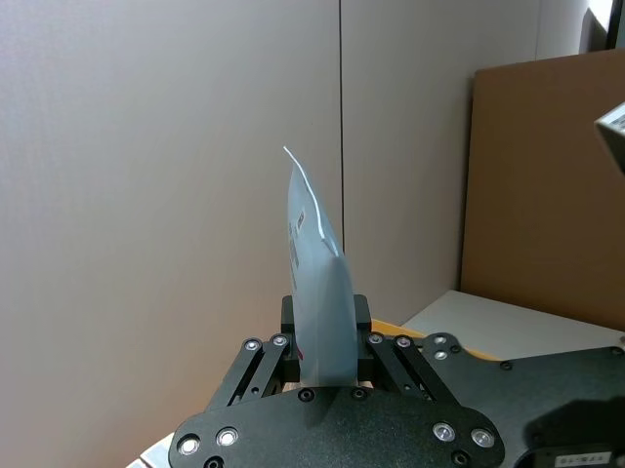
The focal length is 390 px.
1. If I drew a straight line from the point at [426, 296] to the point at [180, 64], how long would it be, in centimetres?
Approximately 68.5 centimetres.
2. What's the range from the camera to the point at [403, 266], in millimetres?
Approximately 753 millimetres.
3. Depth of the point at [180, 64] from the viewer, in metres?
Approximately 0.363 metres.
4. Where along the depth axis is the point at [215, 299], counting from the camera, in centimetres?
Approximately 43.7 centimetres.
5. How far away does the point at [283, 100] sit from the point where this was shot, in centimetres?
Approximately 46.5 centimetres.
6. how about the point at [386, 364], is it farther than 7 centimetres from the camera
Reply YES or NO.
YES.
